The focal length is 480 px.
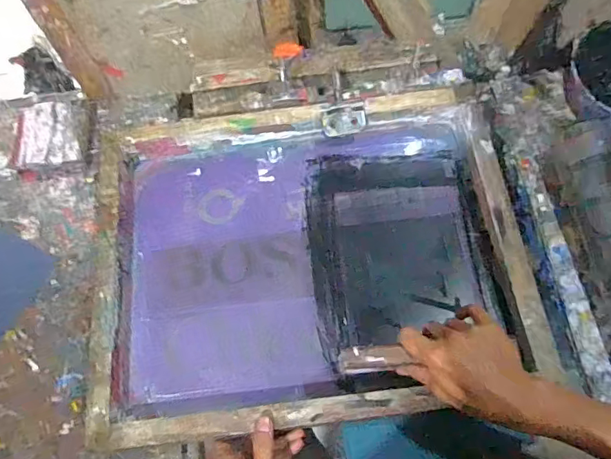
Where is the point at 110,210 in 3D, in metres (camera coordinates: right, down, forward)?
(-0.267, -0.022, 0.676)

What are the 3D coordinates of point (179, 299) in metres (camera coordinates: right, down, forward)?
(-0.170, 0.096, 0.646)

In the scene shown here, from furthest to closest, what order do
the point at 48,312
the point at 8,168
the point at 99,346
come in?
the point at 8,168, the point at 48,312, the point at 99,346

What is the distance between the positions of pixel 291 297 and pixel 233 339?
9.3 centimetres

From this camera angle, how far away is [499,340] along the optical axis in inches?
18.32

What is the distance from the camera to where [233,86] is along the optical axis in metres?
0.813

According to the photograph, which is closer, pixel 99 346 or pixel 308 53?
pixel 99 346

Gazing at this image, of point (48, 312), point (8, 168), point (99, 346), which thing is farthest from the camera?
point (8, 168)

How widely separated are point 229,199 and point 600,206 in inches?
19.71

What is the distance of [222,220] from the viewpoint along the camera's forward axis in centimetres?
70.3

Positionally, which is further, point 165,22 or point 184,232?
point 165,22

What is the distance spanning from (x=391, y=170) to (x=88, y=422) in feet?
1.705

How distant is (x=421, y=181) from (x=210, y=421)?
44.0 centimetres

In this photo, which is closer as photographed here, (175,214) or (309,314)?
(309,314)

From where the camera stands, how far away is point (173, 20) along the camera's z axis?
792mm

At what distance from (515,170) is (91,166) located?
2.095ft

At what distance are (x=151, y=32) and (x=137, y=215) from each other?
11.84 inches

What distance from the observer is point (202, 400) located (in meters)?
0.582

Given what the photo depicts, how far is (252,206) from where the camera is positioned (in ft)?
2.327

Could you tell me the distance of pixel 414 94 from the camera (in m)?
0.739

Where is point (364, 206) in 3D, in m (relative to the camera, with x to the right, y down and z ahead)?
(0.086, -0.029, 0.699)

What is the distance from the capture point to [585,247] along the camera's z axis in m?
0.630

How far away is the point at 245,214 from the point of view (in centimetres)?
70.5
